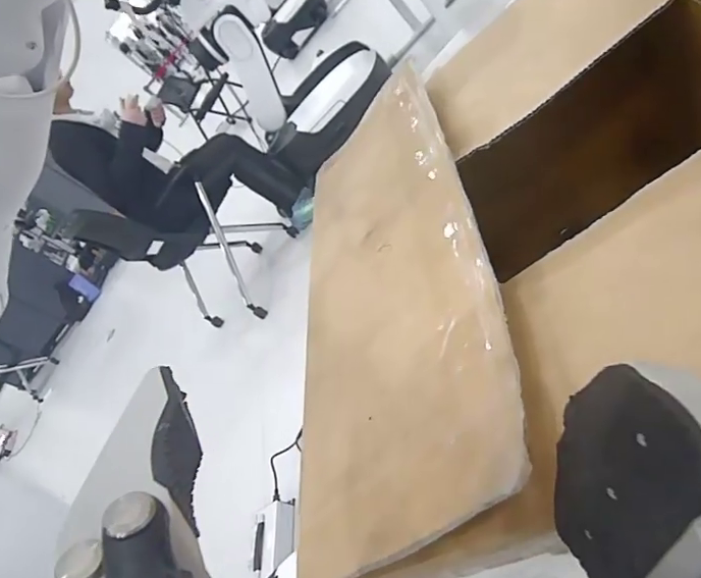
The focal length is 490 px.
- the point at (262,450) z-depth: 1686 mm
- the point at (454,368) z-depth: 168 mm
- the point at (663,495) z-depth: 72 mm
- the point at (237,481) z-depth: 1690 mm
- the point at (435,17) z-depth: 2422 mm
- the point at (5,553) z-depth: 323 mm
